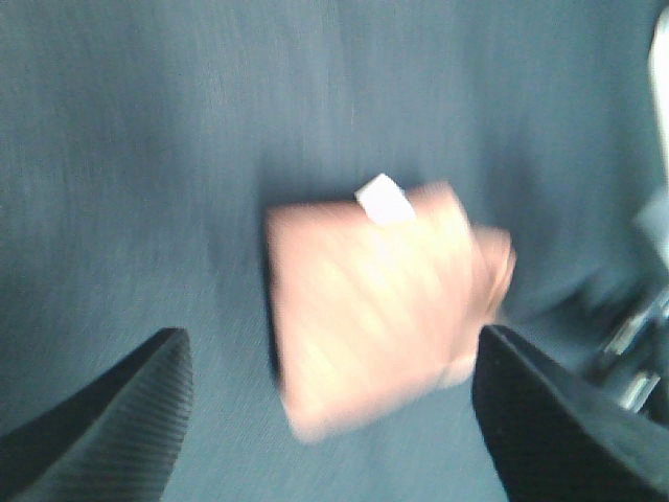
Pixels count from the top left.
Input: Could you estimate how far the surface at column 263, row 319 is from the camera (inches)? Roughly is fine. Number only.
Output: 12
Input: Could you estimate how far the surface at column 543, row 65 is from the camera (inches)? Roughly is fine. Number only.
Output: 16
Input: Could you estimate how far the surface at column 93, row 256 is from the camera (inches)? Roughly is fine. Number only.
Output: 10
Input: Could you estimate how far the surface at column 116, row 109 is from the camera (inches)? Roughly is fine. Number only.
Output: 10
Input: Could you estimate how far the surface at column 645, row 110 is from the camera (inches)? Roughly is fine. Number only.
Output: 18
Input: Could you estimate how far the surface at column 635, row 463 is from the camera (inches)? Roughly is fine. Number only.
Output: 3
